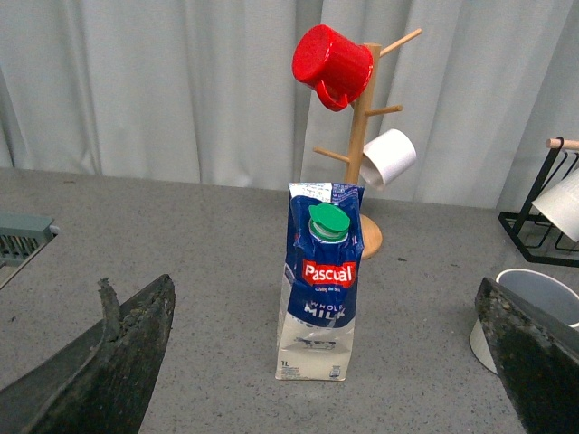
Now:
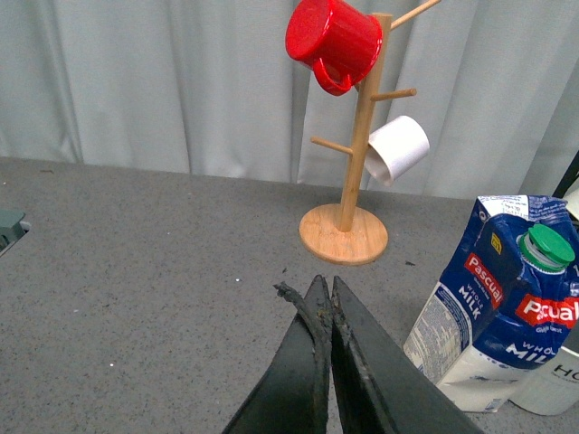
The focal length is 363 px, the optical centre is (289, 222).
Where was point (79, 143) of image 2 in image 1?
[99, 156]
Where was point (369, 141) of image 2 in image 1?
[364, 151]
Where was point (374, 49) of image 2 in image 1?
[367, 73]
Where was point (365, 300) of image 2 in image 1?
[363, 290]
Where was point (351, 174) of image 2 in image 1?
[348, 180]
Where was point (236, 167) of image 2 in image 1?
[243, 177]
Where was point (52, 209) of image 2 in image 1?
[77, 215]
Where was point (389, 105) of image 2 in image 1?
[381, 119]
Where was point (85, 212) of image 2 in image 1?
[107, 218]
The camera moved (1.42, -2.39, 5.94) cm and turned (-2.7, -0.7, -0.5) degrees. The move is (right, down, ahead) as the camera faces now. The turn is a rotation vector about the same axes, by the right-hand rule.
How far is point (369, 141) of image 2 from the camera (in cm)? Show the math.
In image 1: (364, 151)
Lens distortion: small
Corrected for the turn = (364, 151) rotated by (2.7, 0.7, 0.5) degrees = (370, 134)
Parallax in y = 134 - 141 = -7 px, too small to triangulate
Estimated depth ~ 45.3 cm
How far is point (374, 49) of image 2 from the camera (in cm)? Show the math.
In image 1: (367, 73)
Lens distortion: small
Corrected for the turn = (367, 73) rotated by (2.7, 0.7, 0.5) degrees = (375, 53)
Parallax in y = 53 - 49 = 4 px, too small to triangulate
Estimated depth ~ 35.5 cm
